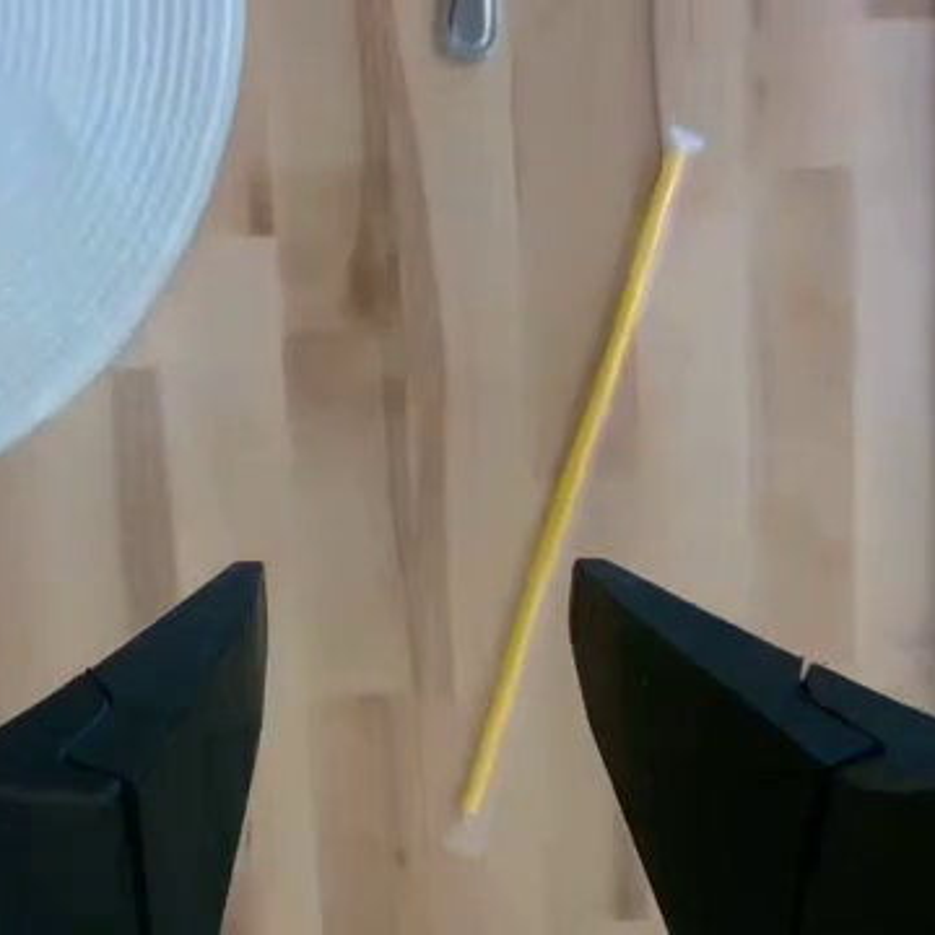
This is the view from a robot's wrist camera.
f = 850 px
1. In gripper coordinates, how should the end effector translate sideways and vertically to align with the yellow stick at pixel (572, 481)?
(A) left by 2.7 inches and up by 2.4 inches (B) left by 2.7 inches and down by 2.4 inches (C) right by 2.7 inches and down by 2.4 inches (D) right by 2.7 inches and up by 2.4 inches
C
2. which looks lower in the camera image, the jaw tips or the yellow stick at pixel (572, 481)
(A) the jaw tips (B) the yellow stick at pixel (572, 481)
A
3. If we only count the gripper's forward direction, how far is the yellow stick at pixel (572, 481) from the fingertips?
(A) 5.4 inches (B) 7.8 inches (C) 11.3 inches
B
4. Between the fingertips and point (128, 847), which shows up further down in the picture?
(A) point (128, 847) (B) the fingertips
A
